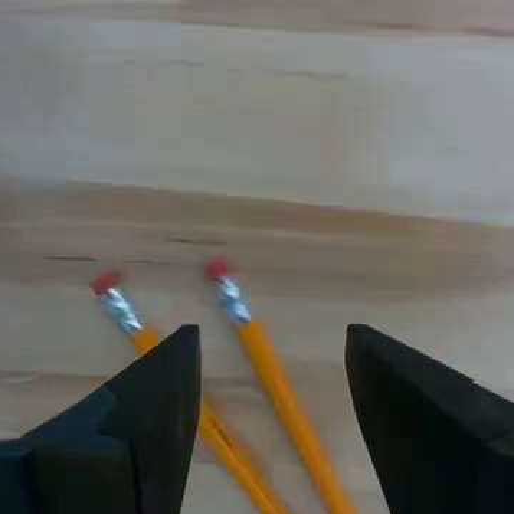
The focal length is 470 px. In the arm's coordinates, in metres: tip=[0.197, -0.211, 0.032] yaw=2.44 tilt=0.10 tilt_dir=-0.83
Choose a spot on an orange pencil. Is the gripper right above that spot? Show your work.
Orange pencil: at (251, 331)
Where the gripper would land: (276, 279)
Gap right in the picture ≈ -0.008 m
Gap up in the picture ≈ -0.016 m
Picture right, in the arm's axes = (cos(yaw), sin(yaw)) = (cos(2.44), sin(2.44)) = (-0.764, 0.645)
Picture up, in the arm's axes = (-sin(yaw), cos(yaw)) = (-0.645, -0.764)
Move = gap right × picture right + gap up × picture up = -0.008 × (-0.764, 0.645) + (-0.016) × (-0.645, -0.764) = (0.016, 0.007) m
Goal = tip + move = (0.197, -0.211) + (0.016, 0.007) = (0.213, -0.204) m
Distance to move = √(0.016² + 0.007²) = 0.017 m
Lined up (within 0.02 m)? 0.017 < 0.02, so yes
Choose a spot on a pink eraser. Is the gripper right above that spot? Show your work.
Pink eraser: at (104, 282)
Where the gripper would land: (276, 279)
Gap right in the picture ≈ -0.056 m
Gap up in the picture ≈ -0.003 m
Picture right, in the arm's axes = (cos(yaw), sin(yaw)) = (cos(2.44), sin(2.44)) = (-0.764, 0.645)
Picture up, in the arm's axes = (-sin(yaw), cos(yaw)) = (-0.645, -0.764)
Move = gap right × picture right + gap up × picture up = -0.056 × (-0.764, 0.645) + (-0.003) × (-0.645, -0.764) = (0.045, -0.034) m
Goal = tip + move = (0.197, -0.211) + (0.045, -0.034) = (0.242, -0.245) m
Distance to move = √(0.045² + (-0.034)²) = 0.056 m
Lined up (within 0.02 m)? 0.056 ≥ 0.02, so no
